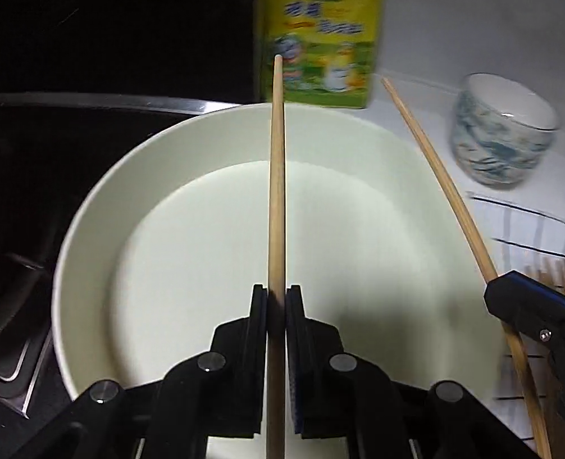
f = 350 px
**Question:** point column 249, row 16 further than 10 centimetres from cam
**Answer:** yes

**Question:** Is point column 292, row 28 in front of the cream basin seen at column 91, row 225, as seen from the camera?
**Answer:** no

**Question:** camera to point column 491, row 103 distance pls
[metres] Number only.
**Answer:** 0.324

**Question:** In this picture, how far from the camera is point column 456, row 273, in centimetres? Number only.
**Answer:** 24.1

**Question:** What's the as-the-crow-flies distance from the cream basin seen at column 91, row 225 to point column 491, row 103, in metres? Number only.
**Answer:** 0.413

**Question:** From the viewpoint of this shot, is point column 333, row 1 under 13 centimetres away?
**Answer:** no

